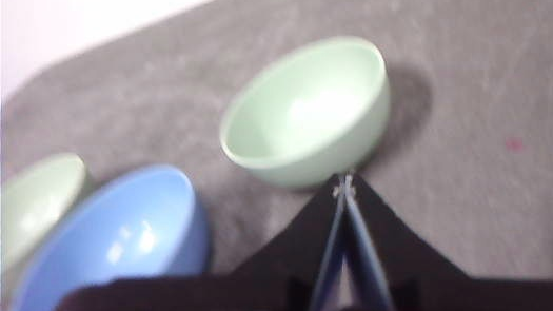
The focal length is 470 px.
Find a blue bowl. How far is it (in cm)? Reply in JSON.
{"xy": [141, 227], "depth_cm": 38.0}
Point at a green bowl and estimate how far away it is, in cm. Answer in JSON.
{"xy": [312, 115], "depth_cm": 41.3}
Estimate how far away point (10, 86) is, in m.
1.004
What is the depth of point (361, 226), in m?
0.098
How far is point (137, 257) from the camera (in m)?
0.371
